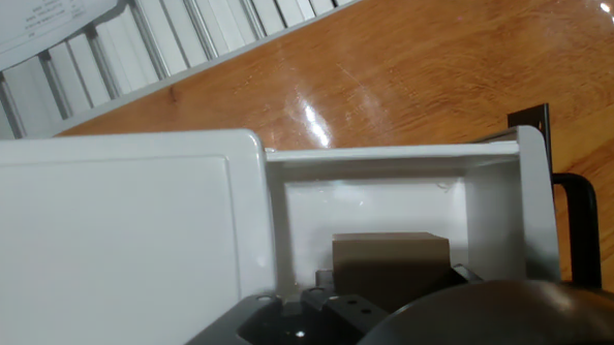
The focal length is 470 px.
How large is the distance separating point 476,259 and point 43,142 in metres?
0.231

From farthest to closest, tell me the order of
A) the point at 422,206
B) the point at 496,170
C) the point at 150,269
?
the point at 422,206 > the point at 496,170 > the point at 150,269

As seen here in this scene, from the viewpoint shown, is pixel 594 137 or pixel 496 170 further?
pixel 594 137

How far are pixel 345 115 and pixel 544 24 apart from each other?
0.600 feet

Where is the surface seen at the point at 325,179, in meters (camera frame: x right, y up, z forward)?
(0.011, -0.004, 0.289)

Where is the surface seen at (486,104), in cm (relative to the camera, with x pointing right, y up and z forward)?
(15.0, 5.7, 39.2)

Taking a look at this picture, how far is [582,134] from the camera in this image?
0.389 meters

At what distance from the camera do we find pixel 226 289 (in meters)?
0.192

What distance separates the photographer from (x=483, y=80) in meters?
0.393

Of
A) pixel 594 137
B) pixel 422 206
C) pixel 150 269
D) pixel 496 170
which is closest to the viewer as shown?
pixel 150 269

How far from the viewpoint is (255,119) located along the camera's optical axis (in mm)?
399

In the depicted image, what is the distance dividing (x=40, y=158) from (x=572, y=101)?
0.388 meters

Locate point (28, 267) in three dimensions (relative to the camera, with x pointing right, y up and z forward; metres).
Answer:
(-0.114, -0.039, 0.194)

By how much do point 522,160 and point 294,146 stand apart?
0.725 ft

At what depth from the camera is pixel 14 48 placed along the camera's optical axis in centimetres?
40.9

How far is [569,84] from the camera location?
390 millimetres

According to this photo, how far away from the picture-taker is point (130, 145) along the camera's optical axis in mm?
197

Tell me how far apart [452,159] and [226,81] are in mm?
235

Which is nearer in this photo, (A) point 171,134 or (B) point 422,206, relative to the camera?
(A) point 171,134

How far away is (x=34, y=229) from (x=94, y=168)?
0.035 m

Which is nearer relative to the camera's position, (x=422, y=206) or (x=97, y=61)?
(x=422, y=206)

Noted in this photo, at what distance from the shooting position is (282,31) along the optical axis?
0.402 metres

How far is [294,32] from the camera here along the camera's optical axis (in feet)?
1.314
